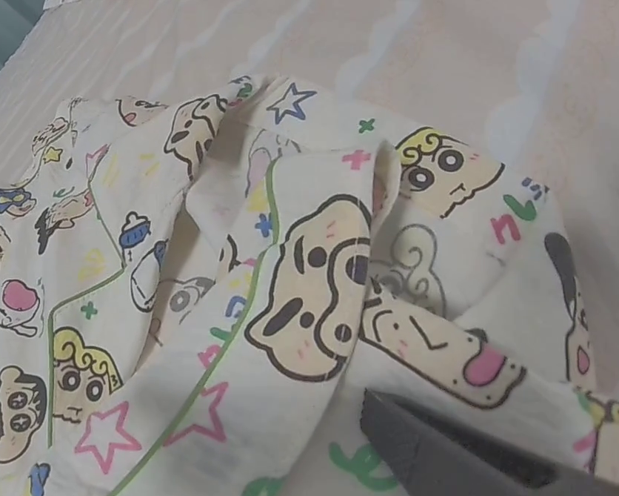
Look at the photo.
(1) Length of the straight line joining the surface at [416, 348] and the surface at [37, 90] in millimeters? Roughly is fine. Spell it out.
Solution: five hundred ninety-nine millimetres
(2) Compute the depth of the surface at [37, 90] in camera coordinates. Give it in millimeters. Roughly is fine. Spell it out.
Solution: four hundred forty millimetres
(3) depth of the surface at [107, 228]
Give it in millimeters. Roughly is fine. Spell it out.
Solution: one hundred seventy millimetres
